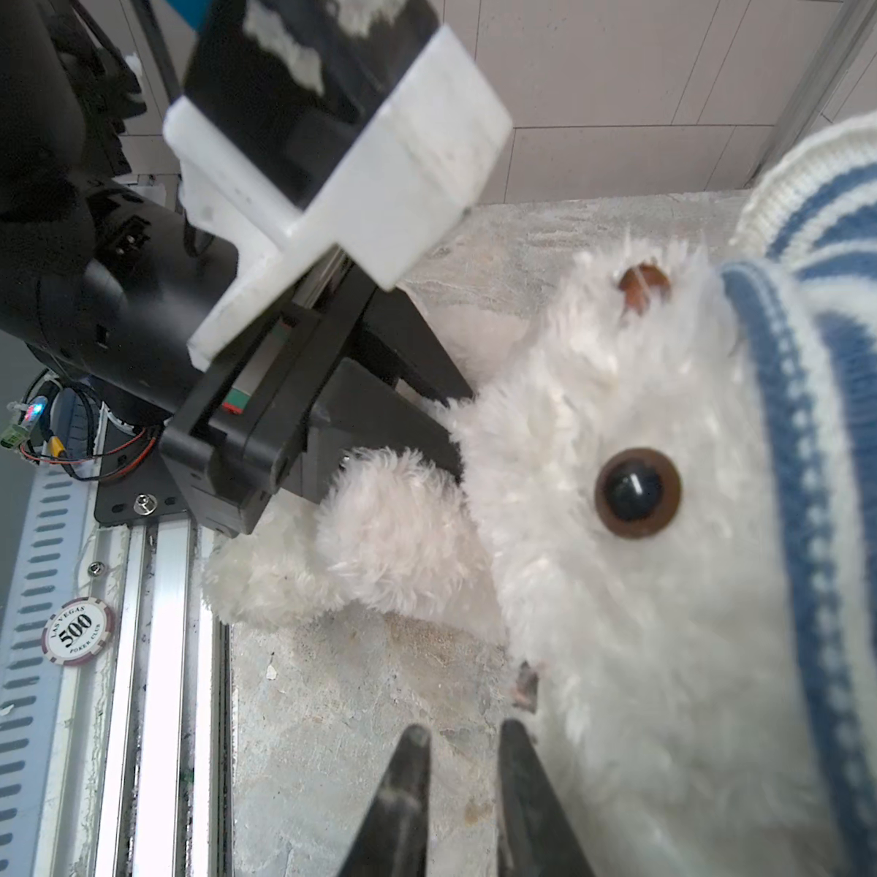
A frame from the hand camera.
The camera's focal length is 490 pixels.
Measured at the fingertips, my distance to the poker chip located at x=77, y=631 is 33 cm.
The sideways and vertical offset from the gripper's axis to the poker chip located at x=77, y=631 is 24 cm to the left and 14 cm down.
